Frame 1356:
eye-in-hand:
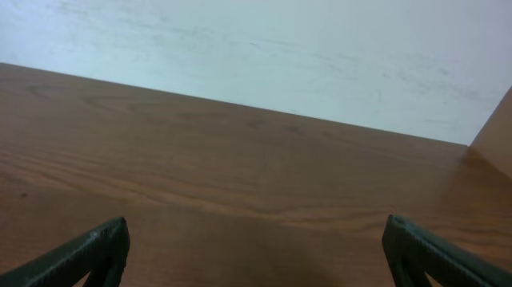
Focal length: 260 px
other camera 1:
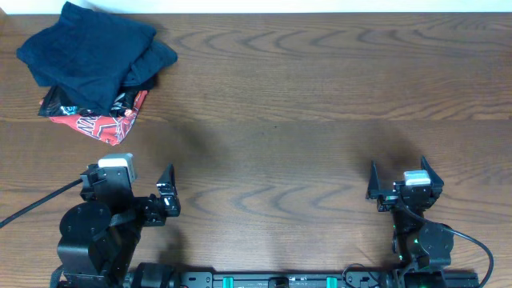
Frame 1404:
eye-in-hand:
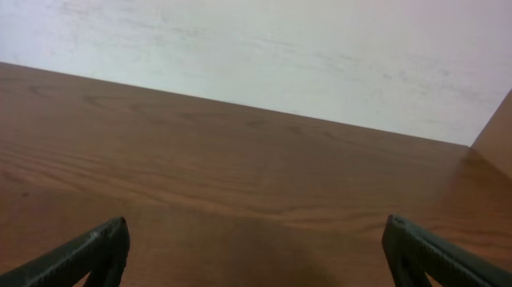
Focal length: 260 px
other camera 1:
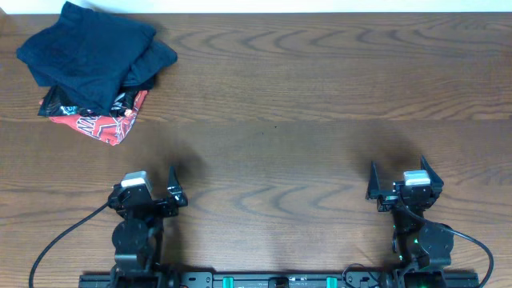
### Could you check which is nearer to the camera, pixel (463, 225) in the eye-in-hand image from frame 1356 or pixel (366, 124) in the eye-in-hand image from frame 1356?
pixel (463, 225) in the eye-in-hand image from frame 1356

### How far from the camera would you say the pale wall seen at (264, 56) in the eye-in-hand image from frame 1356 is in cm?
56.3

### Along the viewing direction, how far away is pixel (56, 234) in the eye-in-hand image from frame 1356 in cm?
26.0

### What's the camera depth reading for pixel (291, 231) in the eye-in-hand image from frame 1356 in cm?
31.7

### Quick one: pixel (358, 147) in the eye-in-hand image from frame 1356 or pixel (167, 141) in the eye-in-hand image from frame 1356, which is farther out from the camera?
pixel (358, 147) in the eye-in-hand image from frame 1356

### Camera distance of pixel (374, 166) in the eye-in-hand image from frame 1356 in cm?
48.5

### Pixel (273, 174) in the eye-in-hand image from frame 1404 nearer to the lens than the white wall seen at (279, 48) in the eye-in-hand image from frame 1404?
Yes.

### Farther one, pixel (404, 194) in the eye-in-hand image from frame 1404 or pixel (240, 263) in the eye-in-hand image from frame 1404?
pixel (404, 194) in the eye-in-hand image from frame 1404

